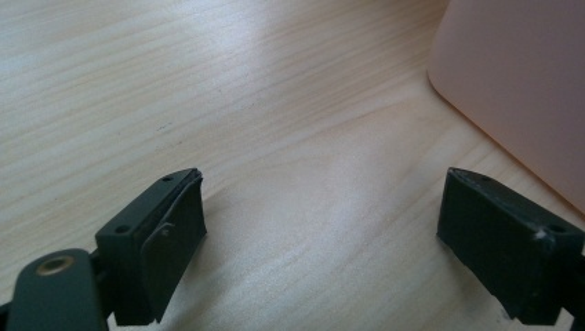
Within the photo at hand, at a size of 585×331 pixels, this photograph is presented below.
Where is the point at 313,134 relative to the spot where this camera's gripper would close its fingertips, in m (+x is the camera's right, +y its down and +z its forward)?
(-0.001, -0.020, 0.008)

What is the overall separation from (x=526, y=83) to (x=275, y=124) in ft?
0.289

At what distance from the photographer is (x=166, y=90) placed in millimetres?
132

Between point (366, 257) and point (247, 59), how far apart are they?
0.102 metres

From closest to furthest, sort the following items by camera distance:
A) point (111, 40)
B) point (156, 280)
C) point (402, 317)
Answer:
point (156, 280), point (402, 317), point (111, 40)

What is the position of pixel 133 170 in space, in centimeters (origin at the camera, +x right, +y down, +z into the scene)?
(-6.1, 0.2, 11.3)

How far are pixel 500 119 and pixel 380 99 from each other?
1.79 inches

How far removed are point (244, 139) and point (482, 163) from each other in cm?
9.4

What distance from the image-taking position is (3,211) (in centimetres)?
10.5

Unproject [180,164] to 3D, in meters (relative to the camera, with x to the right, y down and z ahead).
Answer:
(-0.043, 0.000, 0.115)

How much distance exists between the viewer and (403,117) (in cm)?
12.6

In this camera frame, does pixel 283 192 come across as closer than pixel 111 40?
Yes

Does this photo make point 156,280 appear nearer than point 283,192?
Yes

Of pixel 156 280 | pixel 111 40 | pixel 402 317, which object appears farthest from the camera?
pixel 111 40

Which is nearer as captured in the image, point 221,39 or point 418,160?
point 418,160

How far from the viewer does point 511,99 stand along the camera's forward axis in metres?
0.104

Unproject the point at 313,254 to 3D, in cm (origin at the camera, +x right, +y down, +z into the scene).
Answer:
(0.7, 2.9, 9.9)

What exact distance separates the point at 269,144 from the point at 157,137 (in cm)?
4.5

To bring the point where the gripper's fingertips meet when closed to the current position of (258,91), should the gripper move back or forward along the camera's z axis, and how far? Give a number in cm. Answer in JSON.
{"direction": "forward", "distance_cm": 1.9}

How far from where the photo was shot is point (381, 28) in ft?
0.504

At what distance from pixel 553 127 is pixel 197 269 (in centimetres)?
12.4

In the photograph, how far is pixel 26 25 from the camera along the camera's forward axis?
0.497 feet

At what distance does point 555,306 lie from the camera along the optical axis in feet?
0.201

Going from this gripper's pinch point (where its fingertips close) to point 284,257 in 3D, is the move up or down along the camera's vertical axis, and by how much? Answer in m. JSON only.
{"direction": "down", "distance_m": 0.023}

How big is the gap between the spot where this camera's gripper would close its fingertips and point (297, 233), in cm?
2.1

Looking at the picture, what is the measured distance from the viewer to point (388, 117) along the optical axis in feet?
0.414

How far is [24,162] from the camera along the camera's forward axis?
0.374 ft
